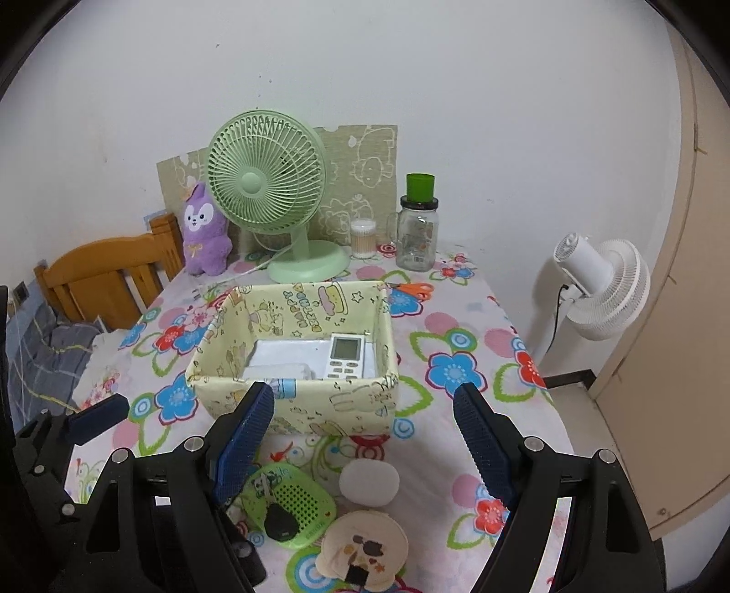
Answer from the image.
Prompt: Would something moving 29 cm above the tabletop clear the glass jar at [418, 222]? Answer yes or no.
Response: yes

